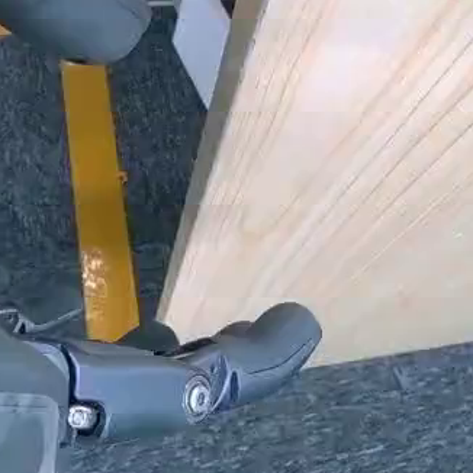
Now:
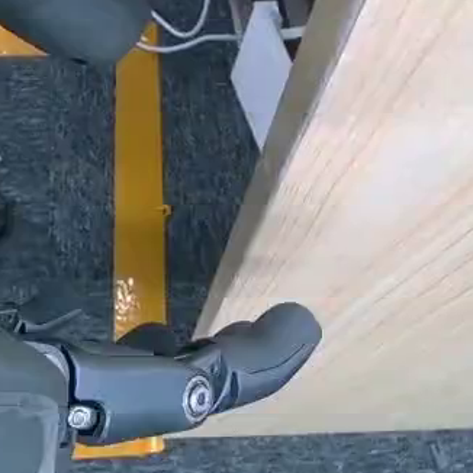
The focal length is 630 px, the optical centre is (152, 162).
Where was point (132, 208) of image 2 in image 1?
[90, 178]
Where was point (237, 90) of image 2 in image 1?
[179, 54]
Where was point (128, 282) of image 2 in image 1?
[94, 252]
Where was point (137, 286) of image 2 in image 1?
[103, 255]
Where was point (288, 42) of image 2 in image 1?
[224, 1]
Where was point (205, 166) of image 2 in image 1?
[156, 130]
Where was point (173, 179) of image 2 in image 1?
[127, 146]
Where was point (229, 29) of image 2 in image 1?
out of view
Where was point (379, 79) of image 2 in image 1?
out of view
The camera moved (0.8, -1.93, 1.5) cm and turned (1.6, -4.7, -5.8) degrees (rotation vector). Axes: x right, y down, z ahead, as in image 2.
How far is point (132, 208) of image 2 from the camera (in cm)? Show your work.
Match in image 1: (90, 178)
Lens distortion: small
Corrected for the turn = (90, 178) rotated by (-1.6, 4.7, 5.8) degrees = (140, 192)
Shift in y = 192 - 208 = -16 px
Pixels from centre = 192 - 162 = 30 px
Depth = (focal length * move down - pixels from centre * move ahead) / shift = (630 * (-1.93) - 30 * 1.5) / (-16) = (-1215.9 - 45) / (-16) = -1260.9 / (-16) = 78.8 cm
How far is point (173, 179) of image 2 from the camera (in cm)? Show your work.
Match in image 1: (127, 146)
Lens distortion: small
Corrected for the turn = (127, 146) rotated by (-1.6, 4.7, 5.8) degrees = (179, 164)
Shift in y = 164 - 179 = -15 px
Pixels from centre = 164 - 162 = 2 px
Depth = (focal length * move down - pixels from centre * move ahead) / shift = (630 * (-1.93) - 2 * 1.5) / (-15) = (-1215.9 - 3) / (-15) = -1218.9 / (-15) = 81.3 cm
